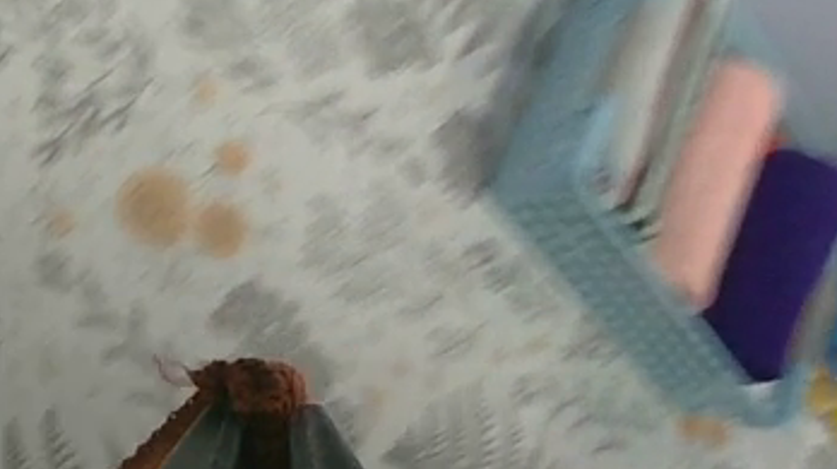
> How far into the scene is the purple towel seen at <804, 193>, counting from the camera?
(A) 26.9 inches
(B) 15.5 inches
A
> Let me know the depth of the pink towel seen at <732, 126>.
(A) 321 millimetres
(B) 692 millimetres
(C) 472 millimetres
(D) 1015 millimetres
B
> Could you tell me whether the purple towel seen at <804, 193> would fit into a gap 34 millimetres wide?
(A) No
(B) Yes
A
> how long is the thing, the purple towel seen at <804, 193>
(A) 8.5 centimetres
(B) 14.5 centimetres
B
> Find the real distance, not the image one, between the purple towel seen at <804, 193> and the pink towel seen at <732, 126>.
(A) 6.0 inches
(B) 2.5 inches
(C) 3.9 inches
B
